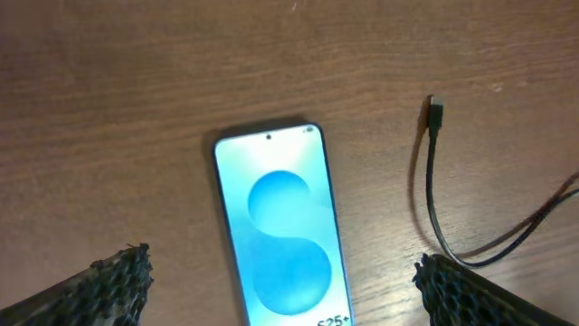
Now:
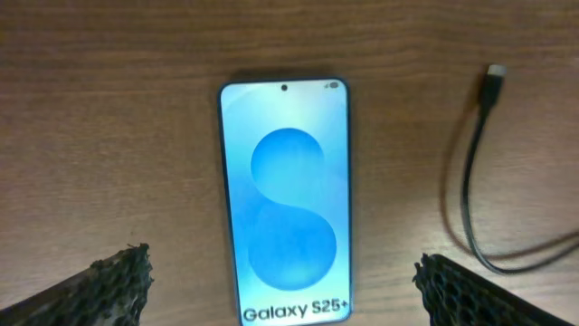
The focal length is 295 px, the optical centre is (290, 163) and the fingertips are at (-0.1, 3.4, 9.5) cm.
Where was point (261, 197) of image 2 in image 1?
[260, 234]
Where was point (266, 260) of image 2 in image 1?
[271, 290]
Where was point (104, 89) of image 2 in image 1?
[110, 158]
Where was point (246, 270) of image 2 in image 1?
[254, 302]
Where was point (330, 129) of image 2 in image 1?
[312, 166]
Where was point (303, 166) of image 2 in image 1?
[293, 201]
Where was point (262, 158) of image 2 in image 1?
[258, 199]
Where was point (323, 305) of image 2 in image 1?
[327, 323]
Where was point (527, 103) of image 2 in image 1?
[465, 123]
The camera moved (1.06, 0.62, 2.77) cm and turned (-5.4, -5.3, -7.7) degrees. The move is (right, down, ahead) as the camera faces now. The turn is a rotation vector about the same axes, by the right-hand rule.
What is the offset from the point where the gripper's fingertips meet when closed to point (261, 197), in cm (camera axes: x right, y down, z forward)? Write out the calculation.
Match in image 1: (260, 234)
Lens distortion: small
Corrected for the turn = (260, 234) rotated by (5.4, 5.3, 7.7) degrees = (280, 202)
Disparity in x = 280 − 261 = 19 px
Pixels from centre = 280 − 290 = -10 px
Depth = (focal length × move right − pixels from centre × move ahead) ÷ disparity = (295 × 1.06 − (-10) × 2.77) ÷ 19 = (312.7 − (-27.7)) ÷ 19 = 340.4 ÷ 19 = 17.9 cm
Right of the camera = (x − centre x) × depth ÷ focal length = (261 − 290) × 17.9 ÷ 295 = -1.8 cm
Down from the camera = (y − centre y) × depth ÷ focal length = (197 − 163) × 17.9 ÷ 295 = 2.1 cm
Offset = (right, down, depth) − fingertips = (-1.8, 2.1, 17.9) − (-0.1, 3.4, 9.5) = (-1.7, -1.3, 8.4) cm
Between the fingers? no
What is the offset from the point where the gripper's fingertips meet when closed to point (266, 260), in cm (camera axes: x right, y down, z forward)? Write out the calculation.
Match in image 1: (271, 290)
Lens distortion: small
Corrected for the turn = (271, 290) rotated by (5.4, 5.3, 7.7) degrees = (284, 256)
Disparity in x = 284 − 266 = 18 px
Pixels from centre = 284 − 290 = -6 px
Depth = (focal length × move right − pixels from centre × move ahead) ÷ disparity = (295 × 1.06 − (-6) × 2.77) ÷ 18 = (312.7 − (-16.62)) ÷ 18 = 329.32 ÷ 18 = 18.3 cm
Right of the camera = (x − centre x) × depth ÷ focal length = (266 − 290) × 18.3 ÷ 295 = -1.5 cm
Down from the camera = (y − centre y) × depth ÷ focal length = (260 − 163) × 18.3 ÷ 295 = 6.0 cm
Offset = (right, down, depth) − fingertips = (-1.5, 6.0, 18.3) − (-0.1, 3.4, 9.5) = (-1.4, 2.6, 8.8) cm
Between the fingers? no
